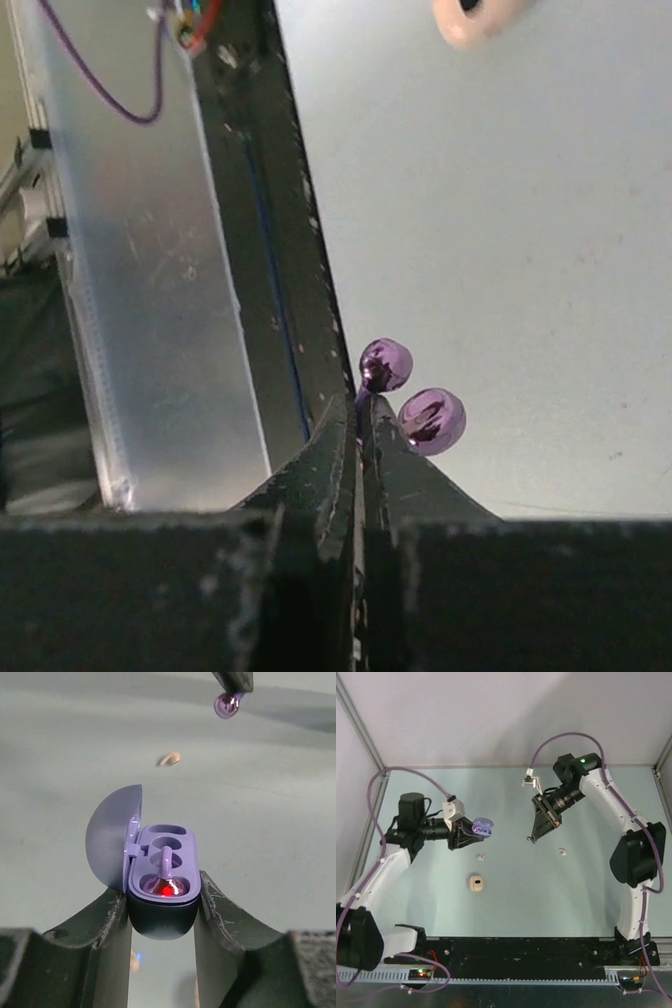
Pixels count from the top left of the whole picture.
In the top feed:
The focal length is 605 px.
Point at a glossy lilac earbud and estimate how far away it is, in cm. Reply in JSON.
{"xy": [430, 421], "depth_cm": 14.5}
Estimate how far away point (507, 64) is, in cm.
30.9
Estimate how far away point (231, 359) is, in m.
0.546
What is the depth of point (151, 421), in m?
0.701
